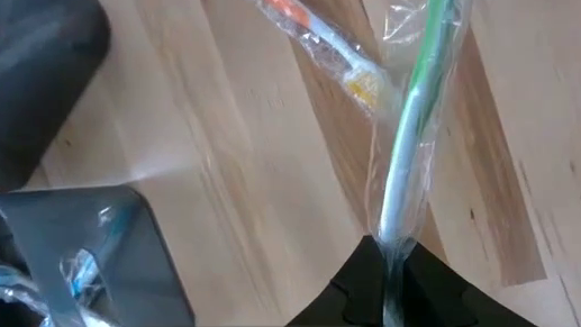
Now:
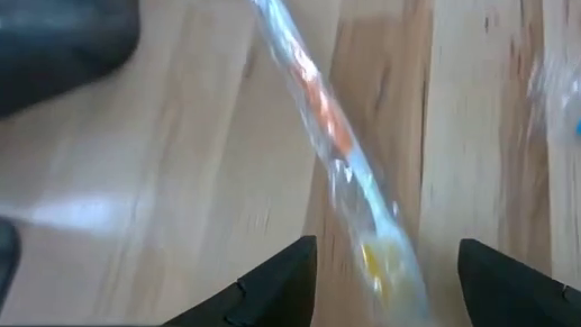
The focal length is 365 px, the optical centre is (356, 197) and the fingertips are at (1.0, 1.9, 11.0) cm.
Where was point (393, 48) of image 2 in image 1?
out of view
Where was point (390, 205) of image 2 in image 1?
[353, 45]
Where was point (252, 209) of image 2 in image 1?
[267, 96]
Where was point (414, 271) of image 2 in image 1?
[385, 80]
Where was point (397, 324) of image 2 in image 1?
[386, 115]
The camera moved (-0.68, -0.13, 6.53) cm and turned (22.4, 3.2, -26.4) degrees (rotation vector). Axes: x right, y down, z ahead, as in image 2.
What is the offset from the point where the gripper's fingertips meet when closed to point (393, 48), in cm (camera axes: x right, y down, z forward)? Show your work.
Same point in image 1: out of view, so can't triangulate
Estimated depth ~ 16.0 cm
Right of the camera = (x - centre x) * depth / focal length = (393 - 356) * 16.0 / 365 = 1.6 cm
Down from the camera = (y - centre y) * depth / focal length = (48 - 197) * 16.0 / 365 = -6.5 cm
Offset = (right, down, depth) - fingertips = (1.6, -6.5, 16.0) - (1.0, 1.9, 11.0) = (0.6, -8.4, 5.0) cm
Between the fingers? no
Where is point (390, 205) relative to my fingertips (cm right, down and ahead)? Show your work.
Same point in image 1: (353, 45)
Lens distortion: small
Corrected for the turn = (353, 45) rotated by (-22.4, -3.2, 26.4) degrees = (366, 200)
Parallax in x = 366 - 390 = -24 px
Pixels from centre = 366 - 356 = 10 px
Depth = (focal length * move right - pixels from centre * move ahead) / parallax = (365 * (-0.68) - 10 * 6.53) / (-24) = (-248.2 - 65.3) / (-24) = -313.5 / (-24) = 13.1 cm
Right of the camera = (x - centre x) * depth / focal length = (390 - 356) * 13.1 / 365 = 1.2 cm
Down from the camera = (y - centre y) * depth / focal length = (205 - 197) * 13.1 / 365 = 0.3 cm
Offset = (right, down, depth) - fingertips = (1.2, 0.3, 13.1) - (1.0, 1.9, 11.0) = (0.2, -1.6, 2.1) cm
Between the fingers? no
